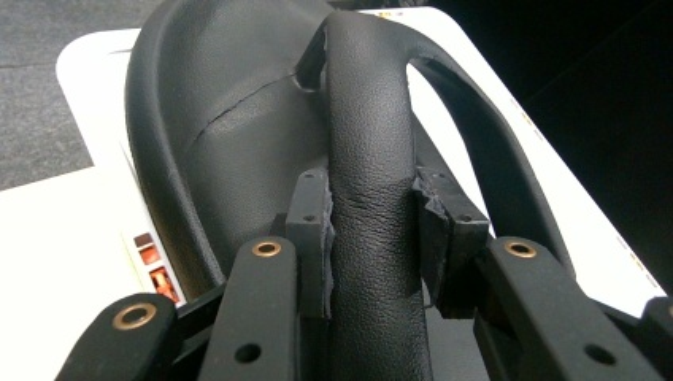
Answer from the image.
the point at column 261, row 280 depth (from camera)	6.4 centimeters
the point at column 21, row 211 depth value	24.1 centimeters
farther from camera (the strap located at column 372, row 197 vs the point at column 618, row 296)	the point at column 618, row 296
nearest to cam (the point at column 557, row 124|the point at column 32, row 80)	the point at column 32, row 80
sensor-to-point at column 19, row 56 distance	91.9 centimeters
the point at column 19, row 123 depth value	85.2 centimeters
